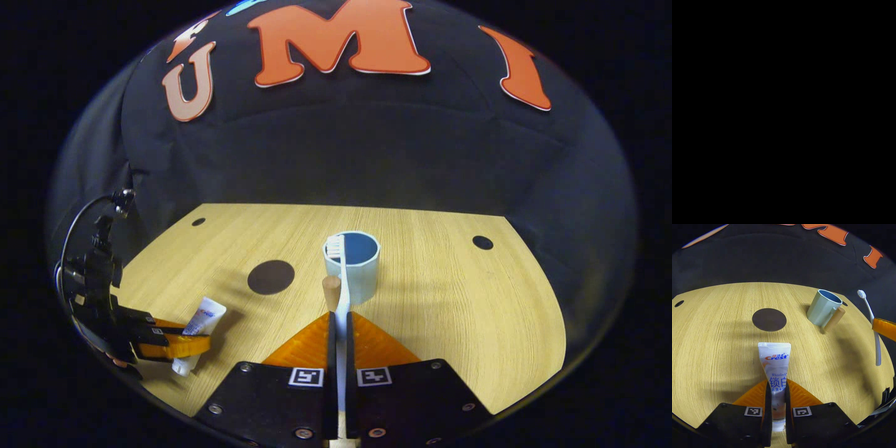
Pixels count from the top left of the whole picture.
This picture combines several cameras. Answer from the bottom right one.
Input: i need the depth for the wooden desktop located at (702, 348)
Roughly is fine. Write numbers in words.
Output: seven inches
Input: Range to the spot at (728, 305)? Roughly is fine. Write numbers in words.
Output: eleven inches
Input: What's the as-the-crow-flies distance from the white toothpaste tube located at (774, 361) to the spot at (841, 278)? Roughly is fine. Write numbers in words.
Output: twenty-seven inches
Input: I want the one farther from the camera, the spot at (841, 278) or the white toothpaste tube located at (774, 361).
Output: the spot at (841, 278)
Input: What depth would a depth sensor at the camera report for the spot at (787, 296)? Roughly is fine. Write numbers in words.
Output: fifteen inches
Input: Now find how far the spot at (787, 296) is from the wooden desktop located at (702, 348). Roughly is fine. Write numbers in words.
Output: fourteen inches
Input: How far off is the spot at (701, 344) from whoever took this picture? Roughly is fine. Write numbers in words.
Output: seven inches
